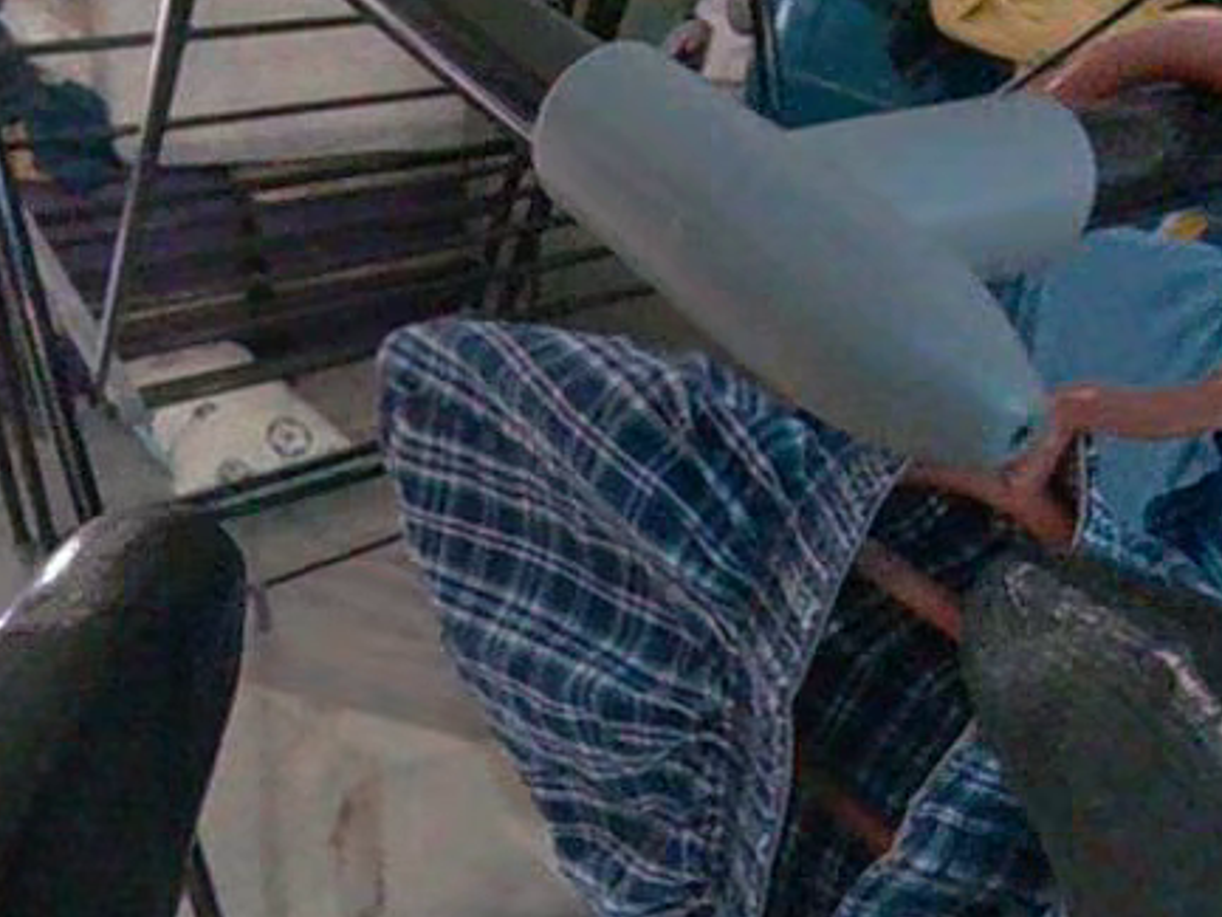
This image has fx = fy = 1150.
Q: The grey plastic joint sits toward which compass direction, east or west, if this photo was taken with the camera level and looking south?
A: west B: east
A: A
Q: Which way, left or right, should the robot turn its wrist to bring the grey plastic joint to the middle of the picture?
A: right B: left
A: A
